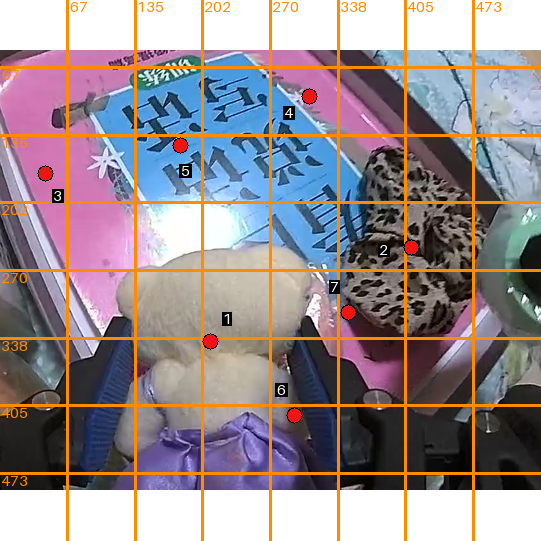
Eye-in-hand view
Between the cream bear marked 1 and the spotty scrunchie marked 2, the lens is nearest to the cream bear.
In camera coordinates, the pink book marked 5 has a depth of 19 centimetres.
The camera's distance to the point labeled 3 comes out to 17 centimetres.
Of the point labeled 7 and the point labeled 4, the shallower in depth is the point labeled 7.
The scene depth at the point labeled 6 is 11 centimetres.
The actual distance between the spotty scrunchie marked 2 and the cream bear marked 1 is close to 11 centimetres.
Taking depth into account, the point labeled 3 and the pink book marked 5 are 7 centimetres apart.
